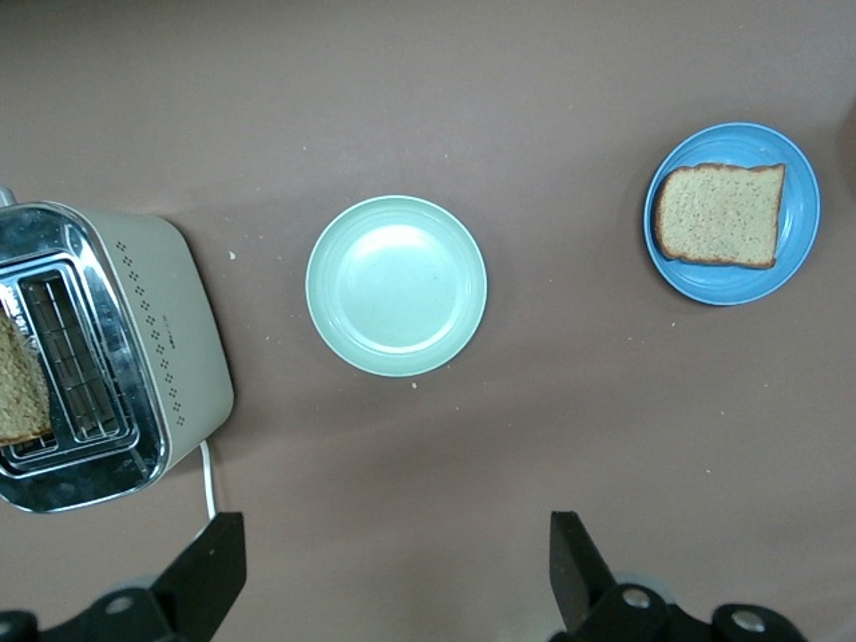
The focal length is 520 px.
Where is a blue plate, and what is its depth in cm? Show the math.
Pixel: (736, 143)
Edges: (731, 123), (731, 304)
Apparent size = 304 - 123 = 181 px
Real size ~ 19.7 cm
Depth = focal length * real size / apparent size = 520 * 19.7 / 181 = 56.6 cm
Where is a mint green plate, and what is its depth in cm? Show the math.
Pixel: (396, 277)
Edges: (396, 195), (396, 376)
Apparent size = 376 - 195 = 181 px
Real size ~ 19.9 cm
Depth = focal length * real size / apparent size = 520 * 19.9 / 181 = 57.2 cm
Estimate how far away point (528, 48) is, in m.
0.558
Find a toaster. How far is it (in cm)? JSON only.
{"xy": [102, 293], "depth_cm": 40.7}
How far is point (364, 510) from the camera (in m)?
0.628
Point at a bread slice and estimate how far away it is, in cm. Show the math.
Pixel: (717, 210)
Edges: (656, 206), (777, 216)
Apparent size = sqrt((777 - 656)**2 + (216 - 206)**2) = 121 px
Real size ~ 13.2 cm
Depth = focal length * real size / apparent size = 520 * 13.2 / 121 = 56.7 cm
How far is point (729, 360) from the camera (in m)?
0.611
